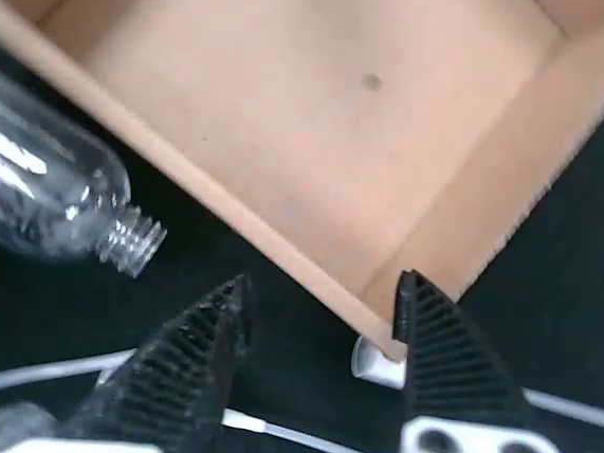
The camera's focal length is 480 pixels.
**Question:** What depth would a depth sensor at the camera report for the spot at <401, 147> (cm)?
**Answer:** 19.0 centimeters

**Question:** If I'm looking through this camera, how far away is the spot at <361, 420> (cm)?
**Answer:** 19.5 centimeters

**Question:** Compute the depth of the spot at <518, 436> in camera coordinates. [cm]
**Answer:** 7.8 centimeters

**Question:** The spot at <446, 118> or the spot at <174, 420>, farther from camera?
**Answer:** the spot at <446, 118>

**Question:** What's the range from the camera to the spot at <168, 253> (cm)?
**Answer:** 17.5 centimeters

**Question:** How much distance separates the camera from the spot at <263, 151> (cm)?
**Answer:** 17.9 centimeters

